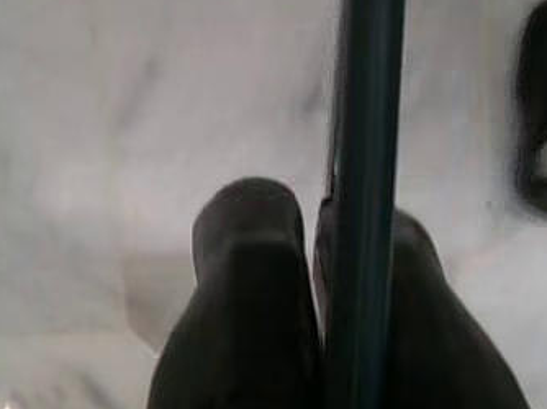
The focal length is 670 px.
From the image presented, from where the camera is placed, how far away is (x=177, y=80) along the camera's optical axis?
0.631 metres

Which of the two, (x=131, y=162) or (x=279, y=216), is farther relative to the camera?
(x=131, y=162)

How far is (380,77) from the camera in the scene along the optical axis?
0.205 ft

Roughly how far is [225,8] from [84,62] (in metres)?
0.151

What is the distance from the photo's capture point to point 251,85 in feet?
2.043

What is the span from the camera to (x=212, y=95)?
24.82 inches

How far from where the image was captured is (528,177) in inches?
23.96

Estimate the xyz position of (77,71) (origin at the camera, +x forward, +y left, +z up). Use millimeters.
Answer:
(640, 193, 131)

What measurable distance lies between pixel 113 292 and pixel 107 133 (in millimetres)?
170

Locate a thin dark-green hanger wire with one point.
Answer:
[372,35]

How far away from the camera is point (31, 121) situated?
26.07 inches

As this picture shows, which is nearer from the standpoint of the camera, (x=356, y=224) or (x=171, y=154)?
(x=356, y=224)

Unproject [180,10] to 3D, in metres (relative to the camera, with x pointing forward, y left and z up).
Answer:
(0.611, 0.087, 0.182)

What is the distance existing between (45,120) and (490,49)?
0.431 m

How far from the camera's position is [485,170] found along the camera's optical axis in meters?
0.612

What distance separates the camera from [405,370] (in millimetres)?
65

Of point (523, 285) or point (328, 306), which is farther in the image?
point (523, 285)
